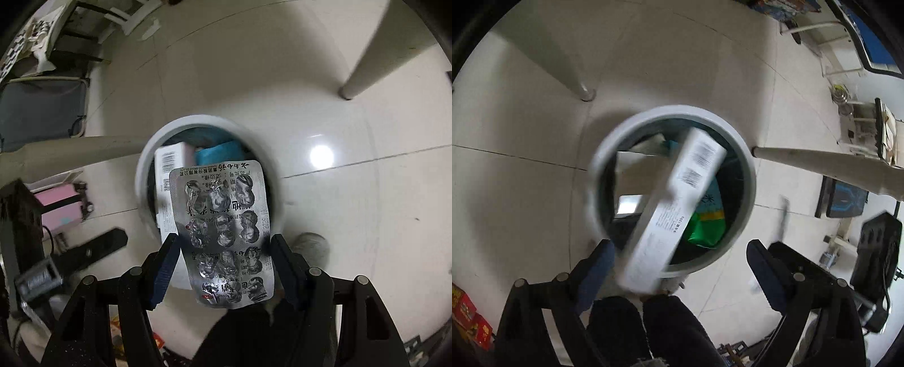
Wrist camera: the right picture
Question: Hey, which is nearer the camera, the bin near (747, 181) or point (802, 207)? Answer in JSON.
Answer: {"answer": "bin near (747, 181)"}

Question: Hey, which is nearer the camera, point (548, 127) or point (541, 272)? Answer in JSON.
Answer: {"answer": "point (548, 127)"}

Question: the camera and point (586, 109) less than 90 cm apart? Answer in JSON.
Answer: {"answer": true}

Question: How far is point (615, 53) from where the picture was taken in centimetres? Round it. Answer in JSON.
Answer: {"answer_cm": 35}

